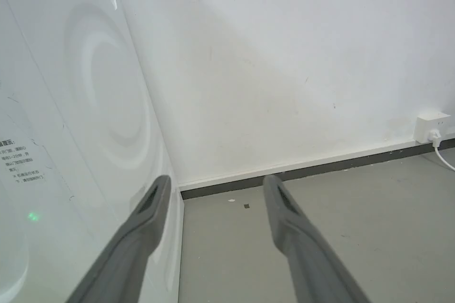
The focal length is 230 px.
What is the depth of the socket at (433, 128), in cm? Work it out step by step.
Real size ≈ 9.6 cm
Edges: (416, 124), (446, 131)
Apparent size = √((446 − 416)² + (131 − 124)²) = 31 px
Depth = focal length × real size / apparent size = 230 × 9.6 / 31 = 71.2 cm
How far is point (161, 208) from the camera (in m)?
0.090
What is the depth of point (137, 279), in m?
0.071
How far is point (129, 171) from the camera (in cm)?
42.0
